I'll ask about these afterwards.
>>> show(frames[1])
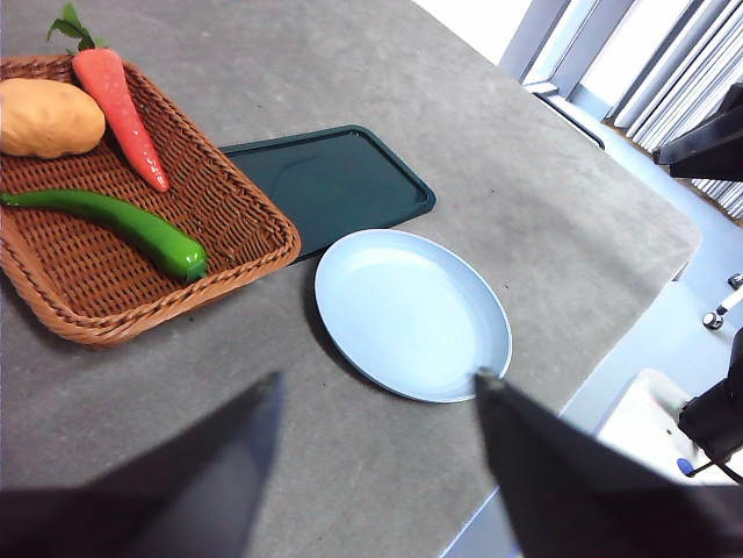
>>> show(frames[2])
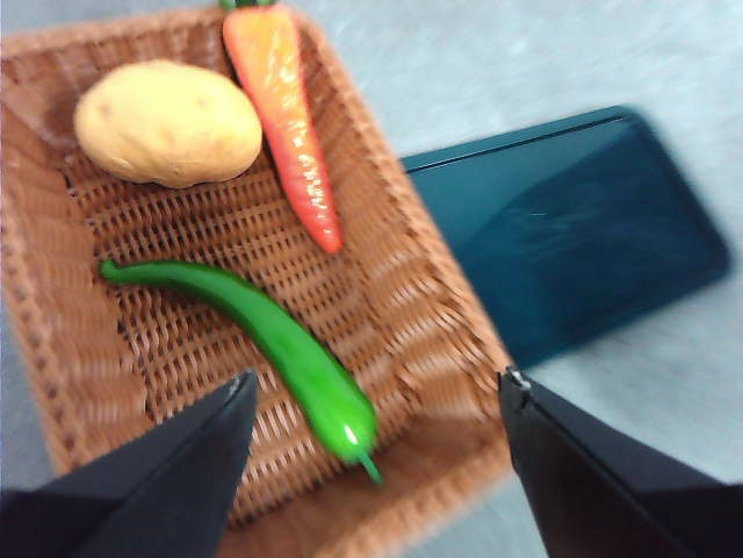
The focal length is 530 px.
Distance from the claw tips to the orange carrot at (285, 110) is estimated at twenty-two centimetres.
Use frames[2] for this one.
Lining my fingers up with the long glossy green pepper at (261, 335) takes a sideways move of six centimetres to the left.
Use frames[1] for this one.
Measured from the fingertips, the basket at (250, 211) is thirty-five centimetres away.
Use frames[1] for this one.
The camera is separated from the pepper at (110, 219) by forty-one centimetres.
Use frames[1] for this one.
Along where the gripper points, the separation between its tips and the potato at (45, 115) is thirty-three centimetres.
